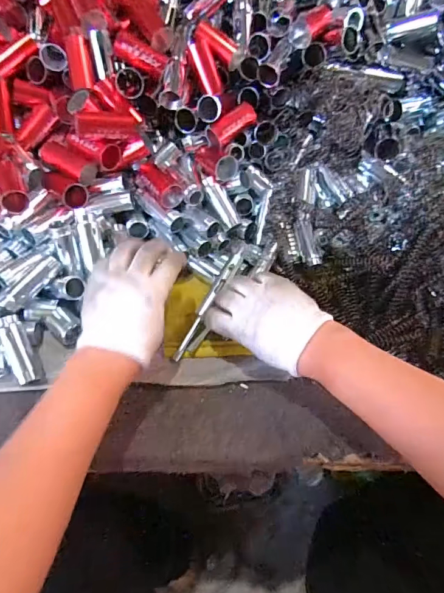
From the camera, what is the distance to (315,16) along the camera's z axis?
0.515m

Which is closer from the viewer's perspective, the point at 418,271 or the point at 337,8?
the point at 418,271

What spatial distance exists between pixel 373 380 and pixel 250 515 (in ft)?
2.144

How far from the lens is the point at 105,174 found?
481 millimetres

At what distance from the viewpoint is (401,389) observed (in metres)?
0.324

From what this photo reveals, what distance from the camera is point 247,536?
0.836 meters

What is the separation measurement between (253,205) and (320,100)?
16.4 cm

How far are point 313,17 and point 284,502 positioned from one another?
878mm

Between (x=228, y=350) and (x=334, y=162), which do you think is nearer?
(x=228, y=350)

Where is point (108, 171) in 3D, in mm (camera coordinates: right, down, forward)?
(-136, -150, 470)

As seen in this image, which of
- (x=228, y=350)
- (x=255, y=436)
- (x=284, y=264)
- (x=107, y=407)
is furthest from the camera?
(x=284, y=264)

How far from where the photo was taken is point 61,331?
0.422 m

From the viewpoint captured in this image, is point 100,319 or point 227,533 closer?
point 100,319

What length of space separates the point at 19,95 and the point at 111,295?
0.317 m

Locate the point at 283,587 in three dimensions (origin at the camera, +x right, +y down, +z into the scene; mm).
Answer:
(125, 590, 798)

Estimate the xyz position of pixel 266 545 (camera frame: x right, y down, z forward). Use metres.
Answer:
(0.093, 0.525, 0.829)

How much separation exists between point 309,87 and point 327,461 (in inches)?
17.64

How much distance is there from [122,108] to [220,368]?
32.9cm

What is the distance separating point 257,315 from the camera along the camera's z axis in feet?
1.230

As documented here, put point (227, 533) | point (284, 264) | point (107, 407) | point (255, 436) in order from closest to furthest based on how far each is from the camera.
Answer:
point (107, 407), point (255, 436), point (284, 264), point (227, 533)

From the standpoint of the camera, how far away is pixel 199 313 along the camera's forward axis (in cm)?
44.2

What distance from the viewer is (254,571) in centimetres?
81.4

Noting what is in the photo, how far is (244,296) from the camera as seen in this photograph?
390 mm
